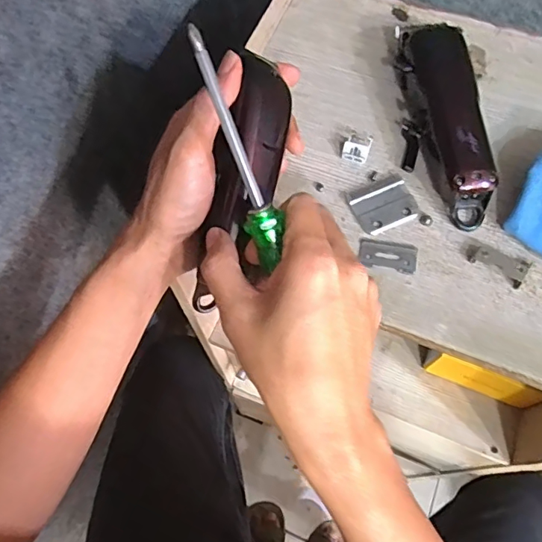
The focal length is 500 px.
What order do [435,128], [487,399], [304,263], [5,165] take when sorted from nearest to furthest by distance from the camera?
[304,263]
[435,128]
[5,165]
[487,399]

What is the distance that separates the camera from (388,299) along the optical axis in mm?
351

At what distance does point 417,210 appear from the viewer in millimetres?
377

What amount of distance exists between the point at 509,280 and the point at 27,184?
1.307ft

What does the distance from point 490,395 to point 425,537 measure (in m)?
0.319

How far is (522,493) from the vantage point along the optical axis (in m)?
0.650

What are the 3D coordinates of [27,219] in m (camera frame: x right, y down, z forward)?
(-0.221, -0.046, 0.455)

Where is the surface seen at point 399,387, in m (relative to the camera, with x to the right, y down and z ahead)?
(0.153, 0.138, 0.600)

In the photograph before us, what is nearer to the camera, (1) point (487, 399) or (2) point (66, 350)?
(2) point (66, 350)

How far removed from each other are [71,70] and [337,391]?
36.7 centimetres

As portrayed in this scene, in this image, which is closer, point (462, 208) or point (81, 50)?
point (462, 208)

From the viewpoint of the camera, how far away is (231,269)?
0.957ft

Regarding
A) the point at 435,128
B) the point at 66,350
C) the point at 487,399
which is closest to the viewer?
the point at 66,350

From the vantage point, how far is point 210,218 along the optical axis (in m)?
0.329

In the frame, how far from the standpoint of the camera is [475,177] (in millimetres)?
348

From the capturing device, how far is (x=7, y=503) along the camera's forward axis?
0.337 m

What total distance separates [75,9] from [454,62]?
311 mm

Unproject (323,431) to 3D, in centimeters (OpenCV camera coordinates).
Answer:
(2.8, 8.4, 26.3)

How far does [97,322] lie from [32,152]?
0.193 m

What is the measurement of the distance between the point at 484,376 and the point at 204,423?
0.368m

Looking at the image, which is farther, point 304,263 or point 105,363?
point 105,363

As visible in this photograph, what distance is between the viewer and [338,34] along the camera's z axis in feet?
1.463

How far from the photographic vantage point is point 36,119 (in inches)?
16.69
